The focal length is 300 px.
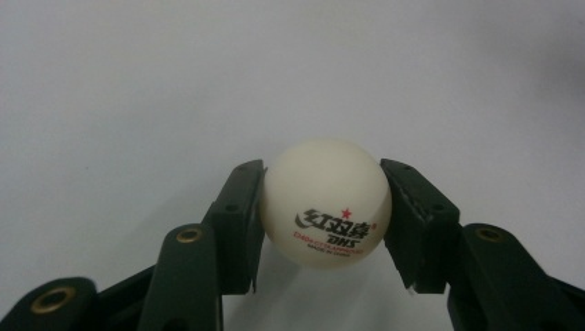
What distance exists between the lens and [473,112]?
7.40 inches

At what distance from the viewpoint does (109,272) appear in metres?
0.111

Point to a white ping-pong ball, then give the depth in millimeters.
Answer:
(326, 203), 67 millimeters

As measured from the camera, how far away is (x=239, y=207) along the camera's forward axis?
67 millimetres

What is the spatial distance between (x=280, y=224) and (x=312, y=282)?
61 mm

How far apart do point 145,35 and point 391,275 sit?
18.7cm

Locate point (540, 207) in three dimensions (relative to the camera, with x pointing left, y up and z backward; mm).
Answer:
(-132, -22, -158)

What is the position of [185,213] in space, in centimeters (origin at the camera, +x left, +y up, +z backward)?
(4.5, -2.0, -12.7)

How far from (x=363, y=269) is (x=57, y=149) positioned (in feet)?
0.474

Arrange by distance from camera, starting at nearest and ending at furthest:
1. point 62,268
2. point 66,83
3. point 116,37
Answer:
point 62,268, point 66,83, point 116,37

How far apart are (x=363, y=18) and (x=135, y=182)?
7.51 inches

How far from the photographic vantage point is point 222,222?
6.5cm

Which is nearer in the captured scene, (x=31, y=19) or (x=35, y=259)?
(x=35, y=259)

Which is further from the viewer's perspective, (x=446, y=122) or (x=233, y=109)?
(x=446, y=122)

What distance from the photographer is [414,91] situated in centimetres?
18.9

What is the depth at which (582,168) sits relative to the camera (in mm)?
178

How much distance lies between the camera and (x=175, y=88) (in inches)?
6.31

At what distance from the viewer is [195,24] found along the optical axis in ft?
0.620
